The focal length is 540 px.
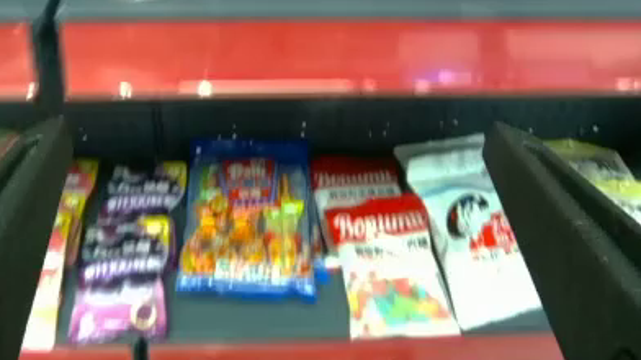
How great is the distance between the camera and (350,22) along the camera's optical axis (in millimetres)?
293

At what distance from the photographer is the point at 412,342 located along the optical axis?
2.050 feet

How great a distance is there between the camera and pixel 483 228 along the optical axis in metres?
0.682

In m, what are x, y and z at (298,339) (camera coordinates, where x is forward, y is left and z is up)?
(0.598, 0.026, -0.175)

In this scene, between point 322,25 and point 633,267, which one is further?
point 322,25

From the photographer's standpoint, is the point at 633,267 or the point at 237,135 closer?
the point at 633,267

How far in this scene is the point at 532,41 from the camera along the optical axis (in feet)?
1.031

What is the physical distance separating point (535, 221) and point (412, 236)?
549mm

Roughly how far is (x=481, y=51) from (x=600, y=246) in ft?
0.770

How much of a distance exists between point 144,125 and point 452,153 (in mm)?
409

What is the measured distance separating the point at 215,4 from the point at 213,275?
14.81 inches

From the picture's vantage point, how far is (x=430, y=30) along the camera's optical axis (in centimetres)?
30.2

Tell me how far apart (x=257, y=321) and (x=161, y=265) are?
0.129 meters

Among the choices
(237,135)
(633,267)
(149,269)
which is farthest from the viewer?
(237,135)

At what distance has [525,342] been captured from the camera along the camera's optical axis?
658 millimetres

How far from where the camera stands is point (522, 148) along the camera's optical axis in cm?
12.3

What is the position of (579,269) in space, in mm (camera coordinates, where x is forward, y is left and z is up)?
(100, -44, -15)

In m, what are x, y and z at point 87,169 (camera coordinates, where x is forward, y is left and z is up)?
(0.688, 0.313, 0.013)

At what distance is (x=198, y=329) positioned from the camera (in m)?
0.583

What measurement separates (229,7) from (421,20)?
104 millimetres

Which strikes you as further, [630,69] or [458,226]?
[458,226]

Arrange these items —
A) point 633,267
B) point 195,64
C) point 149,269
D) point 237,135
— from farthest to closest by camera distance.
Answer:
point 237,135
point 149,269
point 195,64
point 633,267

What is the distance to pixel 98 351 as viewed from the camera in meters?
0.557
